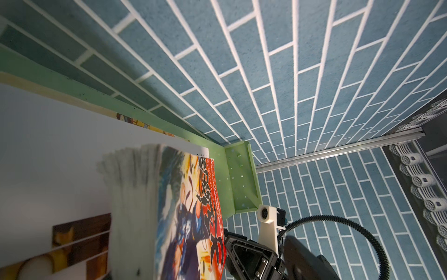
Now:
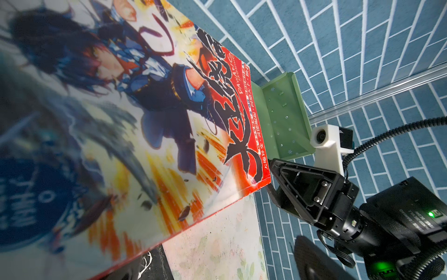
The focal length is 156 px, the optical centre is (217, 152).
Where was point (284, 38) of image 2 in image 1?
[242, 121]
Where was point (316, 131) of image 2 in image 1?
[261, 208]
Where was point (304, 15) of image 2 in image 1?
[257, 111]
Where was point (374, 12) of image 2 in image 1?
[301, 118]
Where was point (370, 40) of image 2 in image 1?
[300, 130]
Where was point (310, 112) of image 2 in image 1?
[260, 163]
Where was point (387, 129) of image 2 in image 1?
[312, 185]
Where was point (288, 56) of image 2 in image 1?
[244, 131]
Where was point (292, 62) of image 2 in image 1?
[247, 134]
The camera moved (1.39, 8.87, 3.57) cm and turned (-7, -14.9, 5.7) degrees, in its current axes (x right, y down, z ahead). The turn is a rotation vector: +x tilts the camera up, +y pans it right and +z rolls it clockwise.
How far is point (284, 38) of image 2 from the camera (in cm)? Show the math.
In image 1: (242, 121)
Lens distortion: small, but non-square pixels can throw off triangulation
Depth by eye: about 32.5 cm
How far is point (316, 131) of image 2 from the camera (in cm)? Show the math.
In image 1: (261, 208)
Lens distortion: small, but non-square pixels can throw off triangulation
Depth by eye: about 24.6 cm
